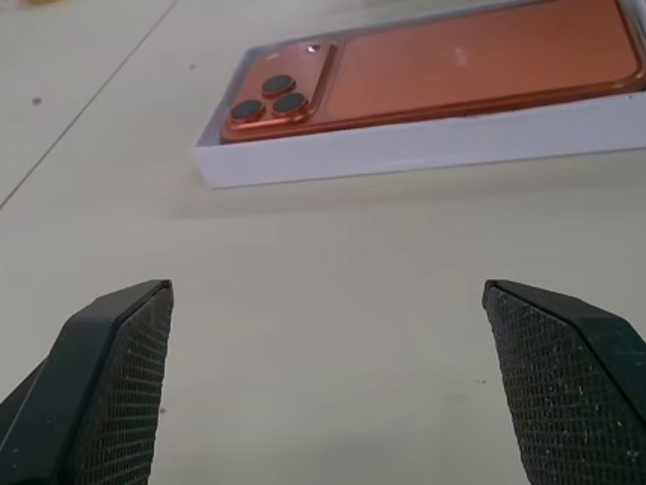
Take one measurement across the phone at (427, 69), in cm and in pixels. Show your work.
Physical span ≈ 15.6 cm
Endpoints: (235, 98), (638, 38)
Apparent span = √((638 − 235)² + (98 − 38)²) = 407 px
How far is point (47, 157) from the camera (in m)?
0.34
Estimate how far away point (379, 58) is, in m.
0.26
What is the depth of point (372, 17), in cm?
33.9
